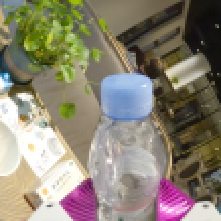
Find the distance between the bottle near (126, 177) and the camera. 9 centimetres.
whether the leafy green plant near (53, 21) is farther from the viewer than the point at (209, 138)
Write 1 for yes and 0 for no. 0
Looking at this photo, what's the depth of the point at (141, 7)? 248 centimetres.
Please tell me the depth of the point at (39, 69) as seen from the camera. 40 centimetres.
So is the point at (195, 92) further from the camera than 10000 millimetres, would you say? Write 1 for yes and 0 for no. 0
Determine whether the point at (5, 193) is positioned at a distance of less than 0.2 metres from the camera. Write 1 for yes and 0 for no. 0
